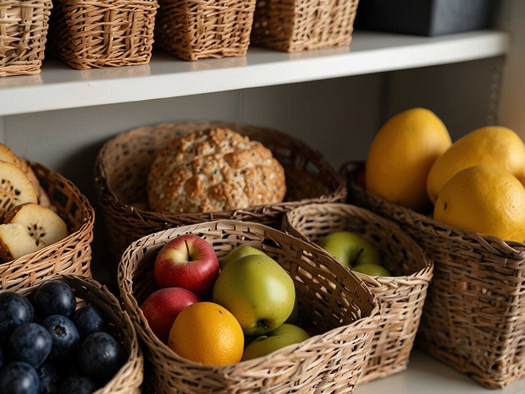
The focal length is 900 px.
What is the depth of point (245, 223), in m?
0.982
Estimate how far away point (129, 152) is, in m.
1.131
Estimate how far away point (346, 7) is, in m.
0.996
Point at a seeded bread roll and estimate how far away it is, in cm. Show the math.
Position in the image: (214, 173)
Opposite edges: (149, 179), (282, 170)
Size in pixels = √((282 - 149)² + (179 - 170)²) = 133 px
Physical size ≈ 15.5 cm
Depth = focal length × physical size / size in pixels = 900 × 15.5 / 133 = 104.9 cm
